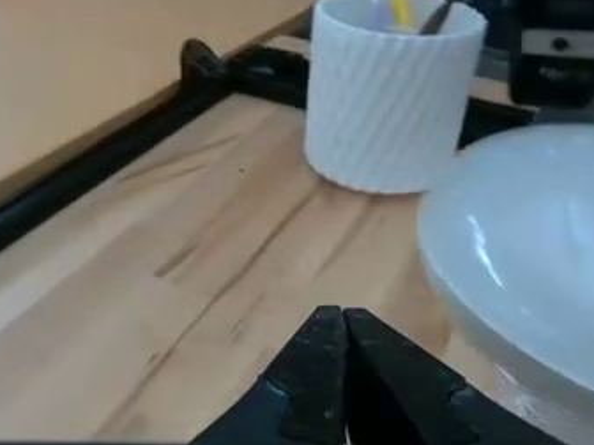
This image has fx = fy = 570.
Prompt: How far back from the spot at (221, 364) is the spot at (266, 269) along the optical axis? Roughly is fine. Reply in plain English.
Response: Around 6 cm deeper.

Prompt: How far is the spot at (142, 165) from where the picture was taken? Roughly is fine. Reply in plain English.
Response: The spot at (142, 165) sits about 45 cm away.

Prompt: Is the spot at (327, 392) nearer the camera than the spot at (446, 22) is? Yes or no?
Response: Yes

Prompt: distance camera the spot at (319, 384)
Roughly is fine. Reply in plain English.
Response: 7 cm, roughly.

Prompt: distance camera the spot at (388, 135)
Roughly is fine. Reply in plain English.
Response: About 40 cm.

